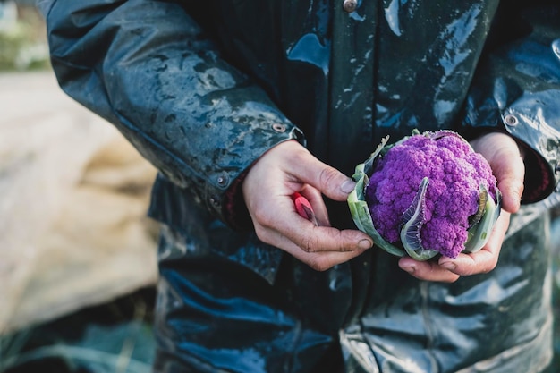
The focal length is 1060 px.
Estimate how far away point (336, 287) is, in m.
1.065
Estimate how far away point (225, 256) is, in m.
1.108
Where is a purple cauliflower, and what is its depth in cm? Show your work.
Position in the image: (426, 197)
Endpoints: (351, 195), (499, 199)
Span in the image = sqrt((499 - 351)**2 + (199 - 195)**2) = 148 px
Real span ~ 13.5 cm
Depth = focal length * real span / span in the image = 1060 * 13.5 / 148 = 96.7 cm
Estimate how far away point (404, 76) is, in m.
1.037
